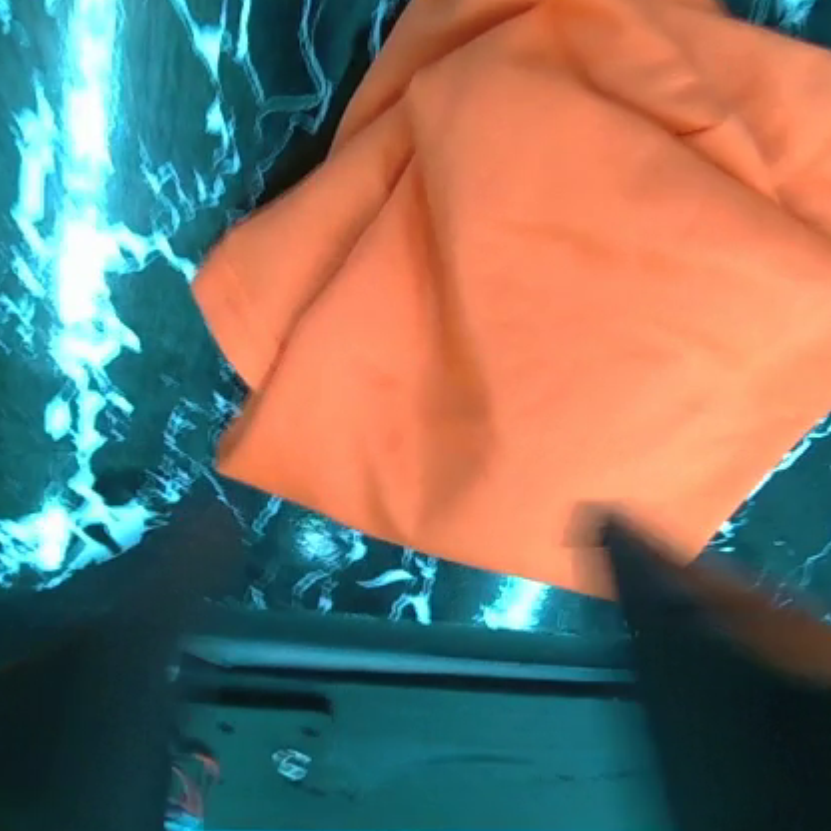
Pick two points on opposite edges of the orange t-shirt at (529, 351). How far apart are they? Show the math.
Real size ≈ 20.1 cm
Edges: (406, 544), (740, 22)
Size in the image = sqrt((740 - 406)^2 + (544 - 22)^2) = 620 px
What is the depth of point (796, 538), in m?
0.374
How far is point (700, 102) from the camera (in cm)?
22.0
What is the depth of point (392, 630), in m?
0.359
